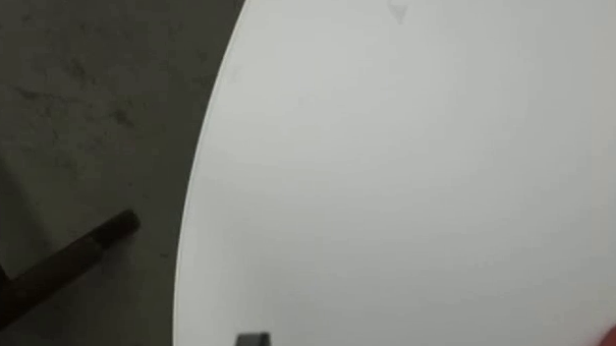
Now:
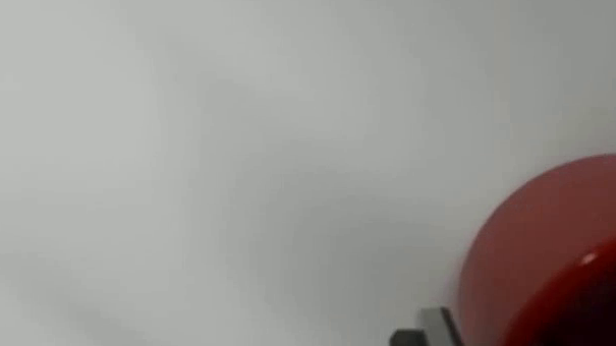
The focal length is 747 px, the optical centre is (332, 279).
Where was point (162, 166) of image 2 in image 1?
[475, 196]
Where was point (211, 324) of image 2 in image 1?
[449, 293]
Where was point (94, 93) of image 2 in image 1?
[461, 141]
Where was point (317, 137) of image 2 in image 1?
[570, 221]
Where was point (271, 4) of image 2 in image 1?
[586, 143]
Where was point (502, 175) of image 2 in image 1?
out of view
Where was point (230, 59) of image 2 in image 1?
[548, 159]
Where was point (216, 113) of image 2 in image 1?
[523, 183]
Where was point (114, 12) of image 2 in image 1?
[499, 106]
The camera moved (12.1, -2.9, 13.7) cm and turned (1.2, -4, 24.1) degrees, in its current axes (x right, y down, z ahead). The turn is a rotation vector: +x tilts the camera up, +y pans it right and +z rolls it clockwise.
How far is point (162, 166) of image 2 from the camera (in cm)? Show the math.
Same point in image 1: (475, 196)
Lens distortion: small
With the camera's turn undone = (475, 196) rotated by (-1.2, 4, -24.1) degrees = (484, 148)
Shift in x = 484 - 162 = 322 px
Pixels from centre = 484 - 332 = 152 px
Depth = (focal length * move right - pixels from centre * move ahead) / shift = (747 * 12.1 - 152 * 13.7) / 322 = (9038.7 - 2082.4) / 322 = 6956.3 / 322 = 21.6 cm
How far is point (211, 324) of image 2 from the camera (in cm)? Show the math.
Same point in image 1: (449, 293)
Lens distortion: small
With the camera's turn undone = (449, 293) rotated by (-1.2, 4, -24.1) degrees = (500, 248)
Shift in x = 500 - 211 = 289 px
Pixels from centre = 500 - 332 = 168 px
Depth = (focal length * move right - pixels from centre * move ahead) / shift = (747 * 12.1 - 168 * 13.7) / 289 = (9038.7 - 2301.6) / 289 = 6737.1 / 289 = 23.3 cm
